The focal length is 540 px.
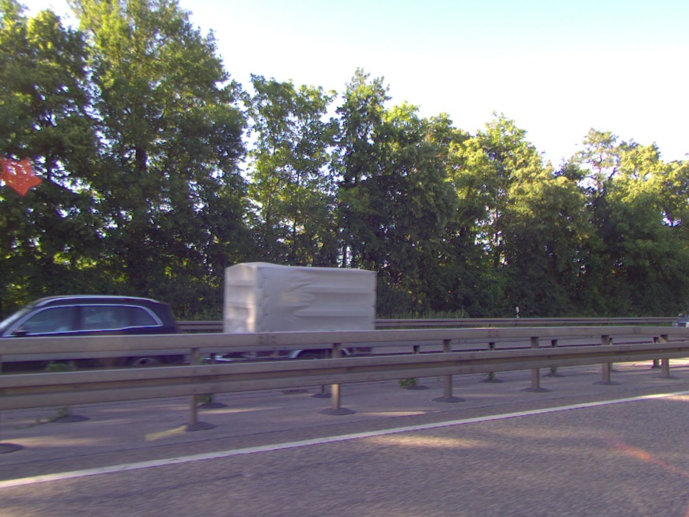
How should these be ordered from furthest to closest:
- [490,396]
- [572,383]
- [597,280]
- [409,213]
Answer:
1. [597,280]
2. [409,213]
3. [572,383]
4. [490,396]

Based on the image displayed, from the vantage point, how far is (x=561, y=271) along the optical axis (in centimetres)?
3703

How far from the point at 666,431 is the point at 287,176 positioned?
2316 centimetres

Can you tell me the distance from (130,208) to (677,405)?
19.8 metres

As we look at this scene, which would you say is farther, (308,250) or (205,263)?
(308,250)

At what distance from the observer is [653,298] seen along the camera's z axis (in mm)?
41672

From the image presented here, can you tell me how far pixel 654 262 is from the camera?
41019mm

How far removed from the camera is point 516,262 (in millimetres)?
35454

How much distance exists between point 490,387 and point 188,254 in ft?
54.6

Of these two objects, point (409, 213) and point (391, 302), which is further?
point (409, 213)

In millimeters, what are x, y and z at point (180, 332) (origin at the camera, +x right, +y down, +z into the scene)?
(-1845, 792, 5901)

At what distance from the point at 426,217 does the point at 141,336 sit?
2346 centimetres

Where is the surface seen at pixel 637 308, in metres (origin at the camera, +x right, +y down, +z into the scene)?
(20.80, 3.50, 40.91)

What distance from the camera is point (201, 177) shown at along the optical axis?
897 inches

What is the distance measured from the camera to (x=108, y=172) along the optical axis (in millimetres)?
19064

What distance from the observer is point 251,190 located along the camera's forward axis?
96.2 ft

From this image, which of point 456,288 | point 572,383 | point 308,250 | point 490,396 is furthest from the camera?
point 456,288

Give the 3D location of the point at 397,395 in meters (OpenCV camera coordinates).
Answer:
(0.80, 2.04, 8.40)

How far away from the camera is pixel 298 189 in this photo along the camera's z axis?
29.3 meters

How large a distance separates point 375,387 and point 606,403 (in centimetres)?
357

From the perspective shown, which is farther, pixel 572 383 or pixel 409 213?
pixel 409 213

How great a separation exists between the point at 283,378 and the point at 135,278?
17028 mm

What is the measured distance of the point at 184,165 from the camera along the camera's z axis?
21.1m
